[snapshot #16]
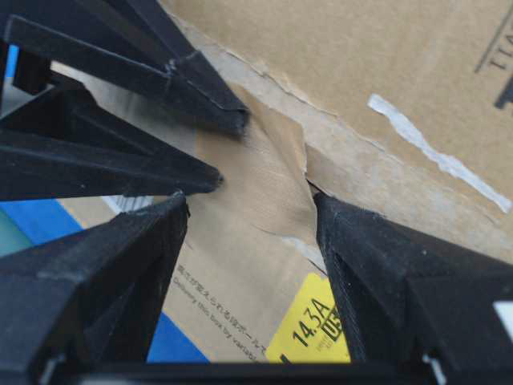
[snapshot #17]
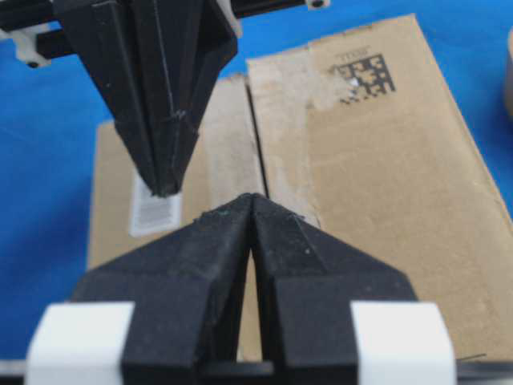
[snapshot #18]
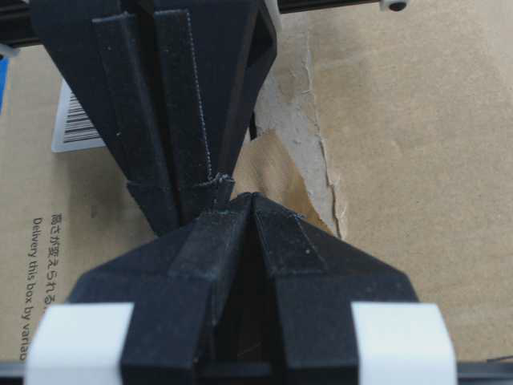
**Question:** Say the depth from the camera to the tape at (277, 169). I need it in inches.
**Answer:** 6.5 inches.

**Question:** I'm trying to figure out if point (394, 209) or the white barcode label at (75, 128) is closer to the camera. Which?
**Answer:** Point (394, 209).

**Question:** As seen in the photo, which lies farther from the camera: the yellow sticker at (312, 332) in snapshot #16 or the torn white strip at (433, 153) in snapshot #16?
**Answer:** The yellow sticker.

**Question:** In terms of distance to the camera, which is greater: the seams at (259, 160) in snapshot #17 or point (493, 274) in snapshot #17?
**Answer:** The seams at (259, 160) in snapshot #17.

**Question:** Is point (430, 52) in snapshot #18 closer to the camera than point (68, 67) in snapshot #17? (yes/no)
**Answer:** Yes.

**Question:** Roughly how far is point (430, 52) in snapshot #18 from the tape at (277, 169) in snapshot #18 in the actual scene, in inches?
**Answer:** 2.6 inches.

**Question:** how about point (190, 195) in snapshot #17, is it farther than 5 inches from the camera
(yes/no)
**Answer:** Yes.

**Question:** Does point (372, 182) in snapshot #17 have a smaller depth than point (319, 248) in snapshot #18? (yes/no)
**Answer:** No.

